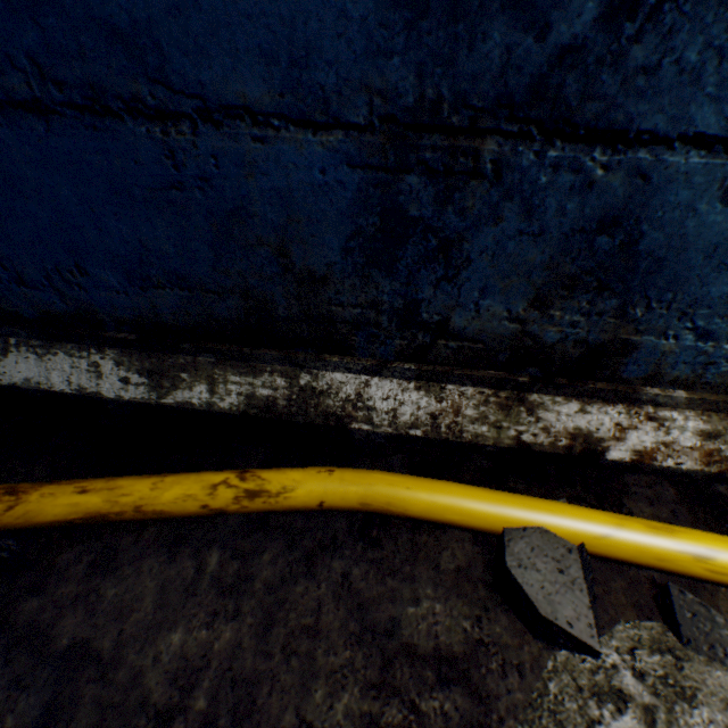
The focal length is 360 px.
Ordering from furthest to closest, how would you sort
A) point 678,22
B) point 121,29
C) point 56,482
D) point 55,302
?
point 55,302, point 56,482, point 121,29, point 678,22

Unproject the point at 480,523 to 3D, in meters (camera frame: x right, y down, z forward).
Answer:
(0.21, 0.29, 0.66)

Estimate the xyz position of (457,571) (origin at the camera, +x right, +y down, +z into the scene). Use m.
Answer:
(0.16, 0.36, 0.63)

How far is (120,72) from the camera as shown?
0.58 m

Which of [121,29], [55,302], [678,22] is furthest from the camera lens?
[55,302]

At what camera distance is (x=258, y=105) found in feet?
1.90

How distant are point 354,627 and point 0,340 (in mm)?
1104

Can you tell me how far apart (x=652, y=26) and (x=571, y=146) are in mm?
144

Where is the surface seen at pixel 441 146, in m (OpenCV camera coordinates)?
(0.12, -0.34, 0.58)

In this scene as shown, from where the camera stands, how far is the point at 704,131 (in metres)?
0.52

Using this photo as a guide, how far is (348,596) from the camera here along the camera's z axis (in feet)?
1.97

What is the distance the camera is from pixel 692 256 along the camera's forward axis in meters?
0.62

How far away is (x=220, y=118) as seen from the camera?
1.96ft

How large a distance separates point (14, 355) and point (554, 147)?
1290mm

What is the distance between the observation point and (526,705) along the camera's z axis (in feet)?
1.63

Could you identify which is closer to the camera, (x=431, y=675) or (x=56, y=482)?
(x=431, y=675)

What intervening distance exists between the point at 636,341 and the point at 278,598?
82 cm

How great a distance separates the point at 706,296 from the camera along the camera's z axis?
65cm

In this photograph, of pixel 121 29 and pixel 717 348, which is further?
pixel 717 348

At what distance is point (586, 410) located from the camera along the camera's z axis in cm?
80

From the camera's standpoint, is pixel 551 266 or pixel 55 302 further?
pixel 55 302

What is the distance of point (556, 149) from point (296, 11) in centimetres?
42

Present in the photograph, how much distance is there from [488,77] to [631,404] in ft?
2.28
